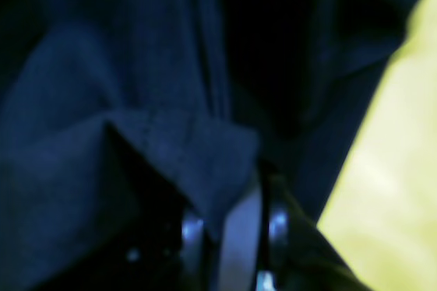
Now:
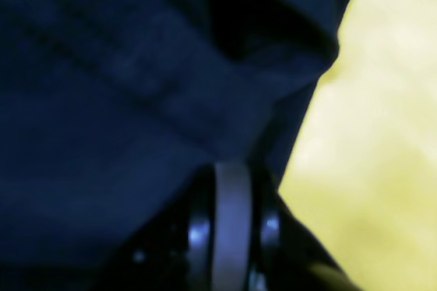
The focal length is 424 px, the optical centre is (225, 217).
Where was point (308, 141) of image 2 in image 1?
[377, 100]
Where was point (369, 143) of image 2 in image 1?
[420, 106]
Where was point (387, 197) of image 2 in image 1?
[433, 142]
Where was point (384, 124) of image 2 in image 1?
[431, 95]
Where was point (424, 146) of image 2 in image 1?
out of view
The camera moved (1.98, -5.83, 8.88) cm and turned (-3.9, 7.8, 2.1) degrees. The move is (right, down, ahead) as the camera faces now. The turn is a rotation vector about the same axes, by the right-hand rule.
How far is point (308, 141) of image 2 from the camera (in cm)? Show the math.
Match in image 1: (377, 100)
Lens distortion: small
Corrected for the turn = (377, 100) rotated by (3.9, -7.8, -2.1) degrees = (312, 69)
Shift in y = 69 - 141 = -72 px
Pixels from centre = 69 - 217 = -148 px
Depth = (focal length · move down - pixels from centre · move ahead) / shift = (424 · (-5.83) - (-148) · 8.88) / (-72) = (-2471.92 - (-1314.24)) / (-72) = -1157.68 / (-72) = 16.1 cm
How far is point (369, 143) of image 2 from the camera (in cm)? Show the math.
Match in image 1: (420, 106)
Lens distortion: small
Corrected for the turn = (420, 106) rotated by (3.9, -7.8, -2.1) degrees = (352, 75)
Shift in y = 75 - 143 = -68 px
Pixels from centre = 75 - 217 = -142 px
Depth = (focal length · move down - pixels from centre · move ahead) / shift = (424 · (-5.83) - (-142) · 8.88) / (-68) = (-2471.92 - (-1260.96)) / (-68) = -1210.96 / (-68) = 17.8 cm
